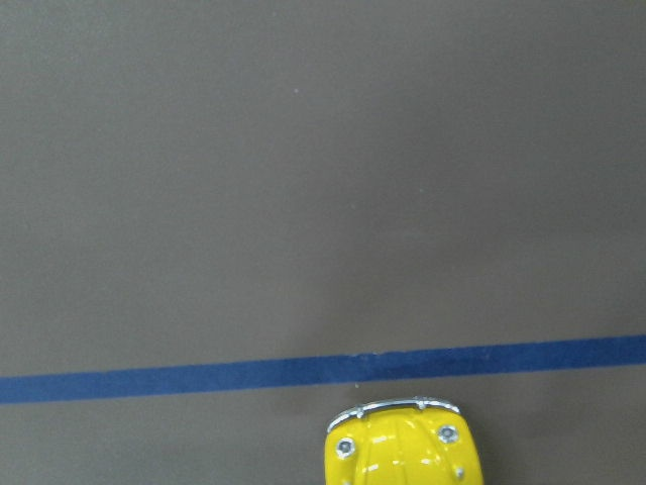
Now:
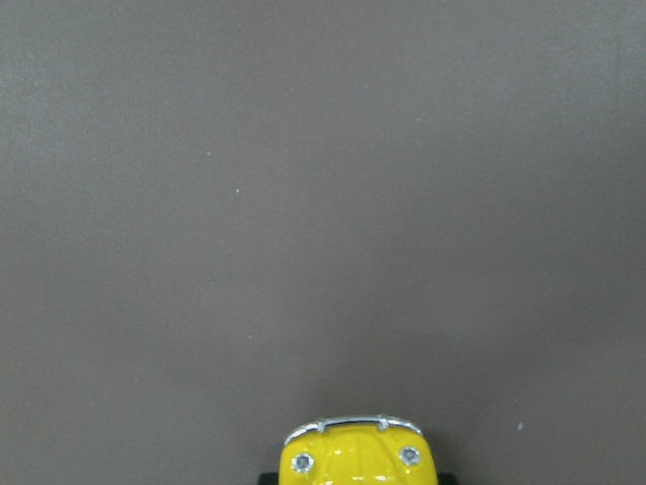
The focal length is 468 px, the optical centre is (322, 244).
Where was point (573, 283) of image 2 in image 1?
out of view
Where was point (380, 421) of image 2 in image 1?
moved
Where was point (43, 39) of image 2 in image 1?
out of view
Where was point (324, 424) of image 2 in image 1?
moved
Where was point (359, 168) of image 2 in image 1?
out of view
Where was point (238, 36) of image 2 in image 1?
out of view
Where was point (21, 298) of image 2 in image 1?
out of view
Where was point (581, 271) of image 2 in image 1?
out of view
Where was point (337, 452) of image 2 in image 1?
moved
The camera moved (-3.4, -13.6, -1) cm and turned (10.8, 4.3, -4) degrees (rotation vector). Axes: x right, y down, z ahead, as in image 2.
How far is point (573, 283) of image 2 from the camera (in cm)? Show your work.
Same point in image 1: out of view, so can't triangulate
Depth by eye ≈ 17.7 cm
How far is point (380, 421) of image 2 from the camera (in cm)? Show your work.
Same point in image 1: it moved, so can't triangulate
Depth by eye ≈ 14.9 cm
